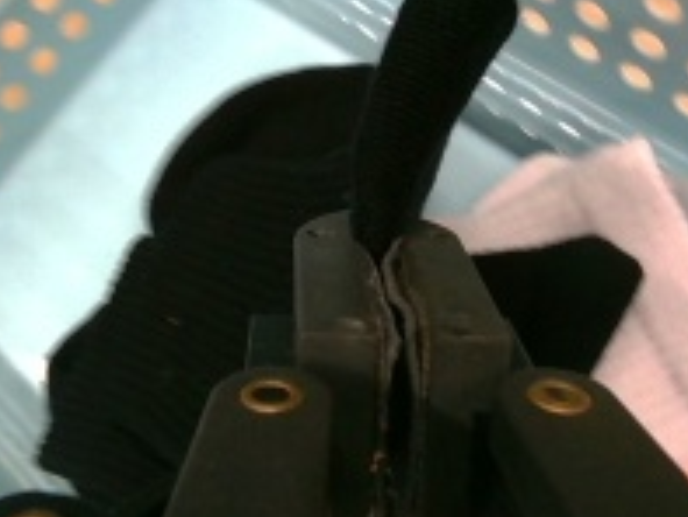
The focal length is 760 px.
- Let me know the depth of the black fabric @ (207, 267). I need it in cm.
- 19.8 cm.
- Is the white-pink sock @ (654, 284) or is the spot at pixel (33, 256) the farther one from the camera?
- The spot at pixel (33, 256).
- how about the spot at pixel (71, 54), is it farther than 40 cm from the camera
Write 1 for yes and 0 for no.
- 0
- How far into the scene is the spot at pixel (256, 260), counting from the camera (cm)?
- 19.5 cm.
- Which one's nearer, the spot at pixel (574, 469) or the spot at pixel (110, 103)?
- The spot at pixel (574, 469).
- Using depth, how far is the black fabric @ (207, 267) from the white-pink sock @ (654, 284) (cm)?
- 10.8 cm.
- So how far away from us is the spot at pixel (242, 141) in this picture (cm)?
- 21.2 cm.
